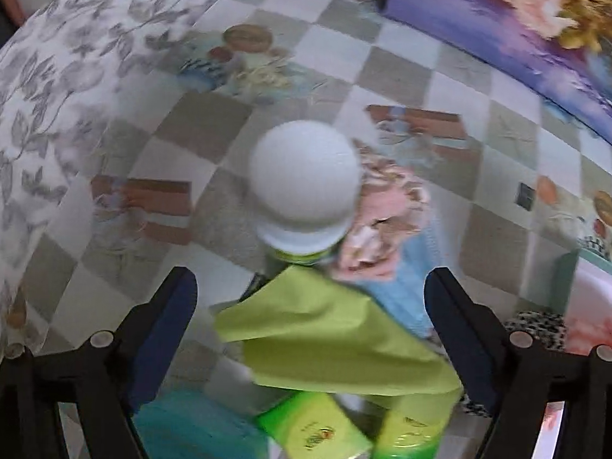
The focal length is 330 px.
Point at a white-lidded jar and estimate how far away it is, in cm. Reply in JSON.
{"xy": [304, 183], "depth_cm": 14.2}
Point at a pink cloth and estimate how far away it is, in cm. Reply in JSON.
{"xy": [386, 221], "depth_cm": 20.6}
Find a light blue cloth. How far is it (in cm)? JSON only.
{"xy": [411, 285], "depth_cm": 20.9}
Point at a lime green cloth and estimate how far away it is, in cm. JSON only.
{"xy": [337, 344], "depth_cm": 20.2}
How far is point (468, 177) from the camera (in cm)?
26.4
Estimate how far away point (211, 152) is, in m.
0.258
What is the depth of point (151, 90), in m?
0.279
